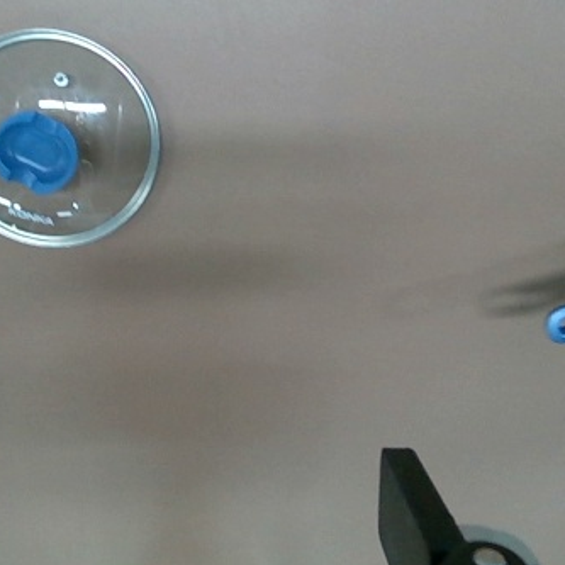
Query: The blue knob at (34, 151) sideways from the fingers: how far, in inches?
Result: Left: 5.1 inches
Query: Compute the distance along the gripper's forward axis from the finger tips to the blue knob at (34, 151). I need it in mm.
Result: About 309 millimeters
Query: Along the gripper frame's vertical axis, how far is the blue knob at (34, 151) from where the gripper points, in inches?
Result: Up: 3.0 inches
